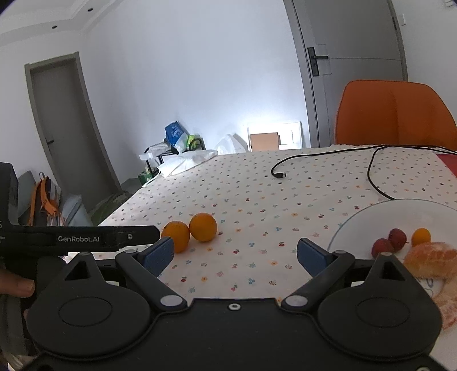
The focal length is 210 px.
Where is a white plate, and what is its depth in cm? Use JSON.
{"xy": [373, 223], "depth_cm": 19.6}
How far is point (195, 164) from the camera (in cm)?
55.5
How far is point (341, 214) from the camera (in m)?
0.266
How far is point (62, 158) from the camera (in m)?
1.855
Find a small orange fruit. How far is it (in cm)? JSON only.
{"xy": [202, 226], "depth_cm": 27.2}
